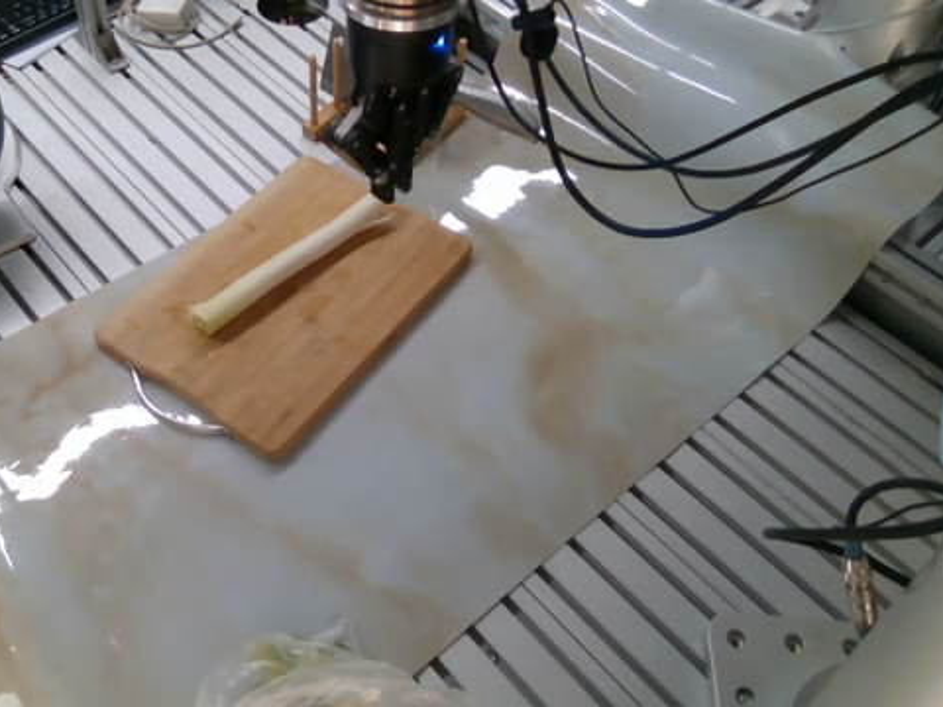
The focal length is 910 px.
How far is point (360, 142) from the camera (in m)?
0.658
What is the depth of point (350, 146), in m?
0.652
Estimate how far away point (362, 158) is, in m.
0.672
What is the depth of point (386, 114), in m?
0.664
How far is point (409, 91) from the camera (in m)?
0.668
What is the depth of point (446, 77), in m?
0.703
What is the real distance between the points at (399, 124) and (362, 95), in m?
0.040
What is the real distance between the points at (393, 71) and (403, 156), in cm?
11.1
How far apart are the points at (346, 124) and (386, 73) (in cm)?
4.8
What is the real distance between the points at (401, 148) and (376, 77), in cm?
10.0
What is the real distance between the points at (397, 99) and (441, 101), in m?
0.064
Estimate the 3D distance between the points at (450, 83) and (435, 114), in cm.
2.6
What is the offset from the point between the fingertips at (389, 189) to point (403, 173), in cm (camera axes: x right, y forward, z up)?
1.1, -1.5, 1.0
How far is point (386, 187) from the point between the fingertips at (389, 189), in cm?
2.2
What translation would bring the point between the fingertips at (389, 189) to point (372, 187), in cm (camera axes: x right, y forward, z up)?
-1.5, -1.6, -0.1
